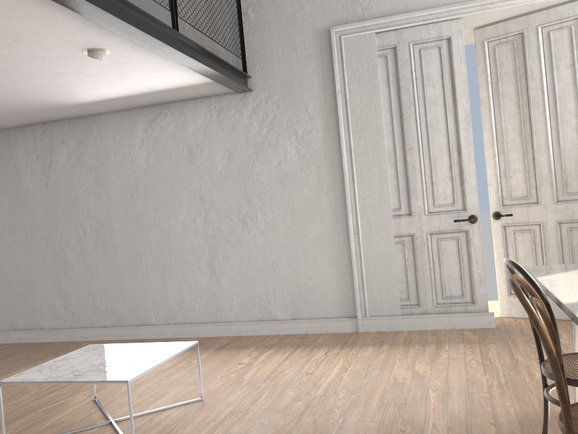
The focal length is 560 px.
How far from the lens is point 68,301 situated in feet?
20.6

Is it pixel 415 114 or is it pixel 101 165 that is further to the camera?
pixel 101 165

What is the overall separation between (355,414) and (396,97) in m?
3.10

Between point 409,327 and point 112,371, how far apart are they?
295cm

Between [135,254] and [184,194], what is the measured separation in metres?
0.87

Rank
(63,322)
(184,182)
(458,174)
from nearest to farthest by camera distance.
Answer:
(458,174), (184,182), (63,322)

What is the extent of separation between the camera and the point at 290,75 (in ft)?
18.0

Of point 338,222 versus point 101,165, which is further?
point 101,165

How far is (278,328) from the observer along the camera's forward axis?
5.58 meters

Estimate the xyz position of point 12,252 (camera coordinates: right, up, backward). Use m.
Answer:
(-3.20, -0.41, -6.48)

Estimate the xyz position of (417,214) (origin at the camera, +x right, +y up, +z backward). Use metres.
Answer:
(1.20, 0.02, -5.21)

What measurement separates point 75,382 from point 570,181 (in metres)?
4.31

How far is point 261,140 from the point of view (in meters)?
5.59

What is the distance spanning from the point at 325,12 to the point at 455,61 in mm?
1321

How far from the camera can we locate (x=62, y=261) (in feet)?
20.6

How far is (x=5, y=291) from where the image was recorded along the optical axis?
21.4 ft

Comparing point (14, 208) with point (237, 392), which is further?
point (14, 208)

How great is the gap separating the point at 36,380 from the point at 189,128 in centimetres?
327

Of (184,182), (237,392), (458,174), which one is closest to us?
(237,392)

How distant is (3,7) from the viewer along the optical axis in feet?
10.1

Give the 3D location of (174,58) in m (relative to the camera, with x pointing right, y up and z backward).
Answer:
(-0.87, 1.20, -4.24)

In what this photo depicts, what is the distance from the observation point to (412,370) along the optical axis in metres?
3.97

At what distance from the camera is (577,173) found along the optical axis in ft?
16.1
